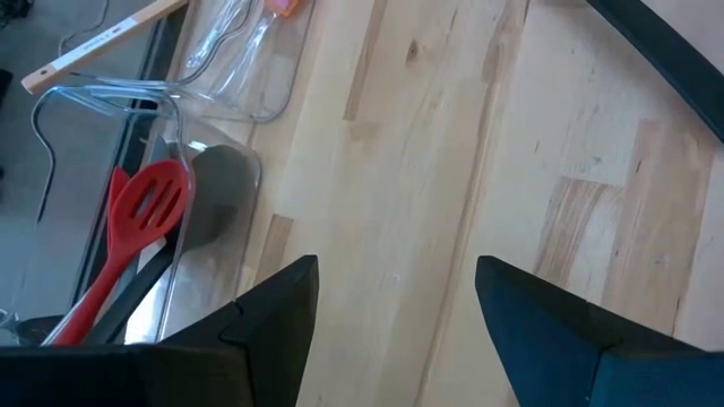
Question: If this photo were flipped vertically, which side would the red spoon near (149, 204) be on, right or left? Format: JSON
Answer: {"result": "left"}

Question: Which edge of the image, right or left, is the gripper closer to than the handle near (43, 78) is? Format: JSON
Answer: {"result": "right"}

Question: Is the red spoon near (149, 204) closer to the left or right edge of the photo? Format: JSON
Answer: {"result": "left"}

Question: Which edge of the image, right or left, is the handle near (43, 78) closer to than the gripper is? Format: JSON
Answer: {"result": "left"}

